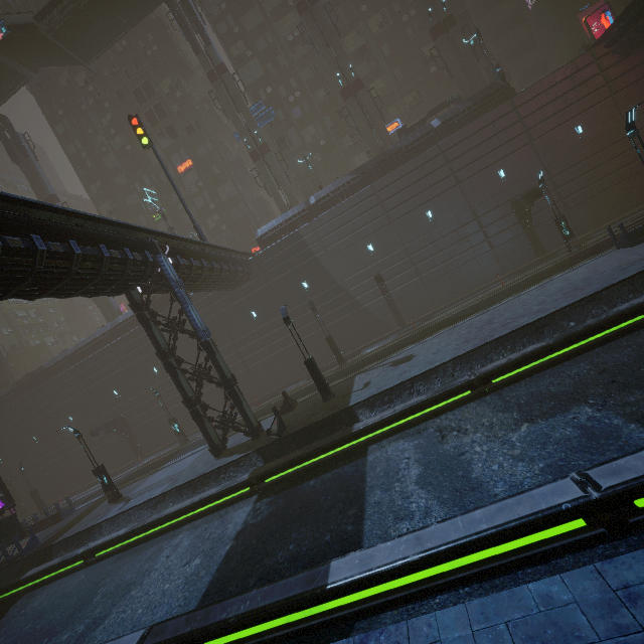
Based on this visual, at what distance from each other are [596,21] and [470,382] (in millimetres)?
43389

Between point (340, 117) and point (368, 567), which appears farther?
point (340, 117)

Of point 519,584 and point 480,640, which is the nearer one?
point 480,640

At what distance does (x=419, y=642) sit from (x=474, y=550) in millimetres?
2281

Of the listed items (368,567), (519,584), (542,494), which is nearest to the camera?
(519,584)

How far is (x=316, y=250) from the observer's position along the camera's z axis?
28594 millimetres

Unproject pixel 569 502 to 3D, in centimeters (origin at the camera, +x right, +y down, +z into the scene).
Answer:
(407, 297, 530)

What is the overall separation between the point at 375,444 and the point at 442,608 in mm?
7028

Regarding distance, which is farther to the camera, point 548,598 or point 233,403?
point 233,403

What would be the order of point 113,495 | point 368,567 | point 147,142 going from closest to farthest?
point 368,567, point 113,495, point 147,142

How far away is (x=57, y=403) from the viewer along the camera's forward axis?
35.1 metres

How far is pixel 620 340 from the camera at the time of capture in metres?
10.5

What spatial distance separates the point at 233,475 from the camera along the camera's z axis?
51.2 ft

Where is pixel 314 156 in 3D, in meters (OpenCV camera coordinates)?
(-0.90, -19.81, 38.53)

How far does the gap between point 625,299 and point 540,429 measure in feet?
24.8

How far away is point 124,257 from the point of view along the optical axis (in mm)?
14531

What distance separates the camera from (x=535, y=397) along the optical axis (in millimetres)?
9883

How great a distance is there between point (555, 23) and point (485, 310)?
116 ft

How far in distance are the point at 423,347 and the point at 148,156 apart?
4397 centimetres

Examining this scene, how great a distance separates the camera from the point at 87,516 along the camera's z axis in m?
20.6

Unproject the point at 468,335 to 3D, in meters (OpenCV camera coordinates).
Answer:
(7.08, 0.66, 15.56)

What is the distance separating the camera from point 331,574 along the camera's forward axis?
6.43m

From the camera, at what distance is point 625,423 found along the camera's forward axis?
7.23 m
